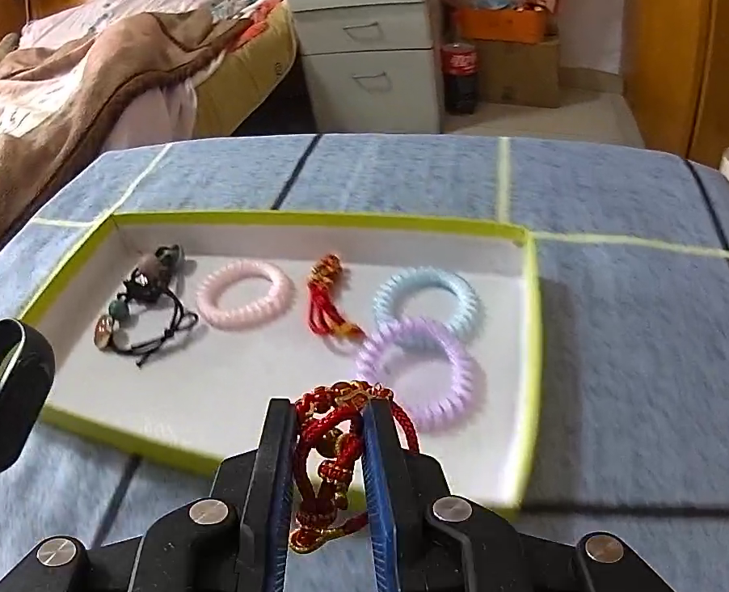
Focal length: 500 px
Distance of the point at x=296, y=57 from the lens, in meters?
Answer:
About 1.300 m.
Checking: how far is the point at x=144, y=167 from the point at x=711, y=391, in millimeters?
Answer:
About 472 mm.
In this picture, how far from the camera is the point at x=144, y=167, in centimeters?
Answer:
About 42.6 cm.
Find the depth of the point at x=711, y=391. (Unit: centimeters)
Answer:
About 19.7 cm.
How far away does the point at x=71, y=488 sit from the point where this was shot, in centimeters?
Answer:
About 20.2 cm.
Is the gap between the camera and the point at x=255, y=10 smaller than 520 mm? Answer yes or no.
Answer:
No.
